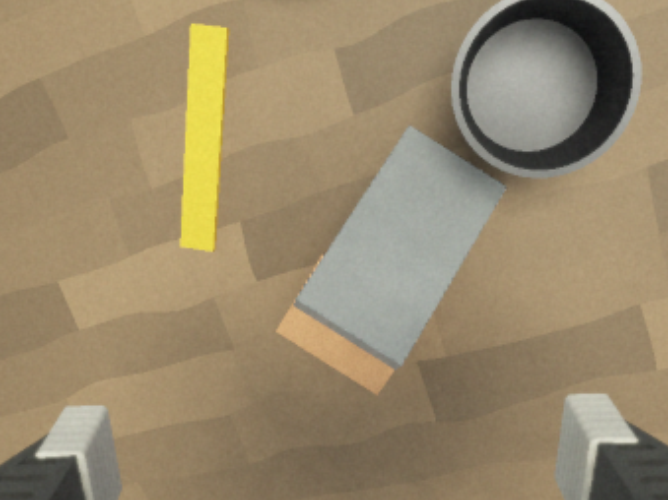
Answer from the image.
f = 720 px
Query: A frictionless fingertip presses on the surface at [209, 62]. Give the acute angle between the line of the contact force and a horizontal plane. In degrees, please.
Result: 90 degrees.
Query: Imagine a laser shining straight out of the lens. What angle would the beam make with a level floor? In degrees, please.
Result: 74 degrees.
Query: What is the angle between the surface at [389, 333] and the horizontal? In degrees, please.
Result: 34 degrees.
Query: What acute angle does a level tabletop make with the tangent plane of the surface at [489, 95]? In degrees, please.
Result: 0 degrees.
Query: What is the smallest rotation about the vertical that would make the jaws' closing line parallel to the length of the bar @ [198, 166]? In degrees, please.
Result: 82 degrees.
